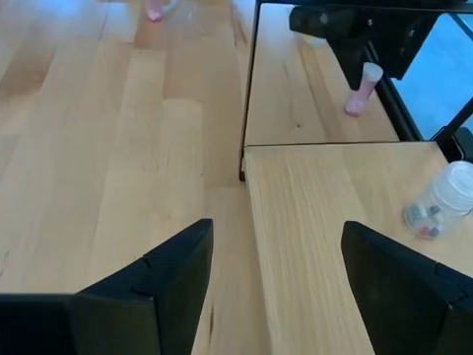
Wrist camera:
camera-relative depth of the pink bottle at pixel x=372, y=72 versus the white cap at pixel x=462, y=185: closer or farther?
farther
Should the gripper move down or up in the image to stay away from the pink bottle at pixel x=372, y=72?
down
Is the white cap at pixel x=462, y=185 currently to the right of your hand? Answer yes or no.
yes
